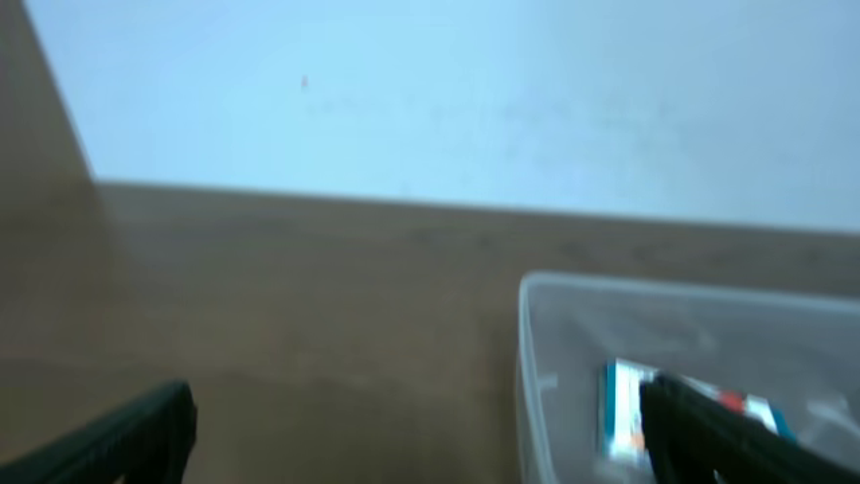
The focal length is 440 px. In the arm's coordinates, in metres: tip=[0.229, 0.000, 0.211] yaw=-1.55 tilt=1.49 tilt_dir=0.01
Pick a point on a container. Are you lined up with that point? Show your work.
Container: at (766, 343)
Spot straight below the gripper: below the picture
Error right in the picture ~ 0.320 m
Error up in the picture ~ 0.230 m
Picture right, in the arm's axes = (cos(yaw), sin(yaw)) = (cos(-1.55), sin(-1.55)) = (0.021, -1.000)
Picture up, in the arm's axes = (-sin(yaw), cos(yaw)) = (1.000, 0.021)
Move = error right * picture right + error up * picture up = 0.320 * (0.021, -1.000) + 0.230 * (1.000, 0.021) = (0.237, -0.315) m
Target = tip + move = (0.229, 0.000) + (0.237, -0.315) = (0.466, -0.315) m
Length of the move = sqrt(0.237**2 + (-0.315)**2) = 0.394 m
Lined up (within 0.02 m)? 0.394 >= 0.02, so no
